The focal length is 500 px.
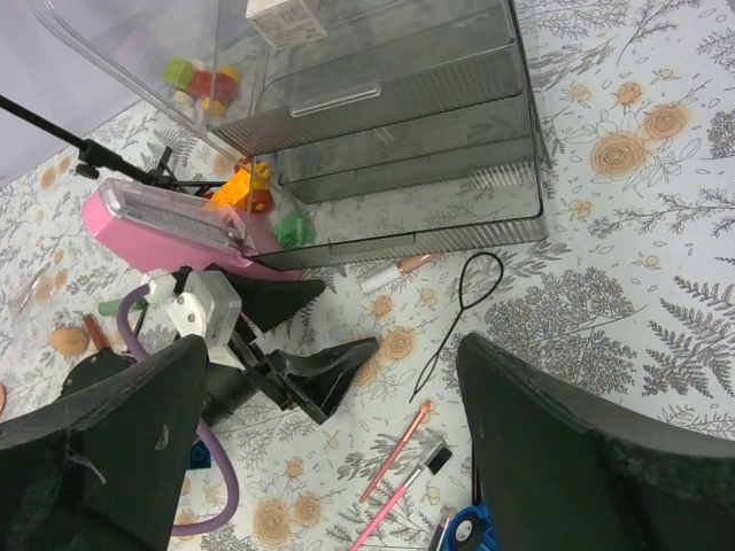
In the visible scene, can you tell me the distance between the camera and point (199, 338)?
0.137 metres

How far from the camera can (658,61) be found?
422 millimetres

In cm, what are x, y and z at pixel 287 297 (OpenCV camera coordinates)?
(-7.6, 2.1, 46.5)

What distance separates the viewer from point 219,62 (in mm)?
402

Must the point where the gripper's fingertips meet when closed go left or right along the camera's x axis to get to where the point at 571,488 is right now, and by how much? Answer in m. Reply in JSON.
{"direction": "right", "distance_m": 0.043}

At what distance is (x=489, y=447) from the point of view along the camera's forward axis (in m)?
0.120

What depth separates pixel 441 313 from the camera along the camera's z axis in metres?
0.441

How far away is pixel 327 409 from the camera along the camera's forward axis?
0.420m

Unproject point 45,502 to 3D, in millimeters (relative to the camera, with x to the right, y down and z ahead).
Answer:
(-44, 31, 63)

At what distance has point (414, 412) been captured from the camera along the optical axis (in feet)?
1.405

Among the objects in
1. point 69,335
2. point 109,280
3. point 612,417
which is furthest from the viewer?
point 109,280

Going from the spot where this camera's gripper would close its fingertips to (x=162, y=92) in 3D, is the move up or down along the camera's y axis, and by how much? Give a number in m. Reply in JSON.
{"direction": "up", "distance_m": 0.153}

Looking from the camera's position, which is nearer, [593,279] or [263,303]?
[593,279]

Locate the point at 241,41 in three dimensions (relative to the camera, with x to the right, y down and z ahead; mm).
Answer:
(-110, -203, 426)

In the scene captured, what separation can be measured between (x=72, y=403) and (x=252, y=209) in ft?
1.437

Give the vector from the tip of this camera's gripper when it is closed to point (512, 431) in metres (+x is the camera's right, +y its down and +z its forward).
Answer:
(0.041, 0.012, -0.045)

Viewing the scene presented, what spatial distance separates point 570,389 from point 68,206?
81.7 cm

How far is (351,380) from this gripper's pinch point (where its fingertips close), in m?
0.294

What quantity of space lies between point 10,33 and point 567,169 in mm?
682

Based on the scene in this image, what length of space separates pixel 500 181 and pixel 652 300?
0.156 m

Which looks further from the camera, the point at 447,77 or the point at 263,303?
the point at 263,303

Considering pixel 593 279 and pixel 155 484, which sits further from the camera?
pixel 593 279

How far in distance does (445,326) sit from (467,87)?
0.646 feet

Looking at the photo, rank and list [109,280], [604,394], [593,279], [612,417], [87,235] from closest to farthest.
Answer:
[612,417] < [604,394] < [593,279] < [109,280] < [87,235]

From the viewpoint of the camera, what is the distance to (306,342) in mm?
491

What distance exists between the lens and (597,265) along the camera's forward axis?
0.399 m

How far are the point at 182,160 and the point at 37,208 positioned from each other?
32.0cm
